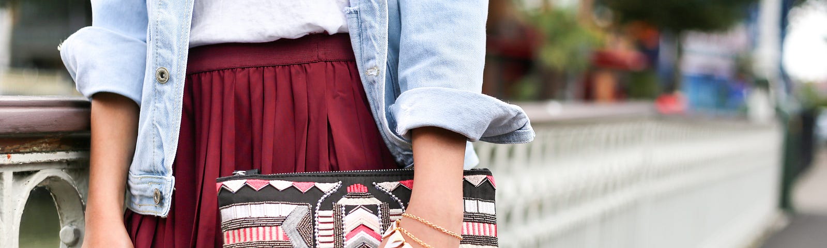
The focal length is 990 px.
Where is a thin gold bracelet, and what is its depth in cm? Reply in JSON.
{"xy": [432, 225], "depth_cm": 103.6}
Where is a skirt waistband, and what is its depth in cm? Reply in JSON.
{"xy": [270, 53], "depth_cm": 106.5}
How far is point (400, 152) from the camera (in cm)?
107.0
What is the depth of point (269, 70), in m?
1.065
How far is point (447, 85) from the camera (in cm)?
104.5
